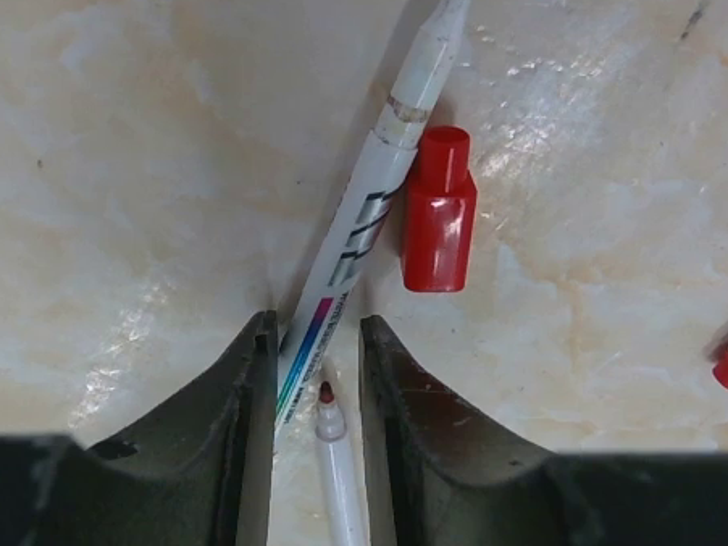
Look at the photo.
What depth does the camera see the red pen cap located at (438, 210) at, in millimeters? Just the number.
125
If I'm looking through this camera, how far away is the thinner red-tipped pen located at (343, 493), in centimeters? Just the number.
19.0
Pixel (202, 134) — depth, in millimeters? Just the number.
125
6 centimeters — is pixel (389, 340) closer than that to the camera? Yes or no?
no
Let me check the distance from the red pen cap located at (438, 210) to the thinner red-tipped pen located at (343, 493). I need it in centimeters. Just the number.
10.3
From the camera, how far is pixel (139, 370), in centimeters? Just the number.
16.2
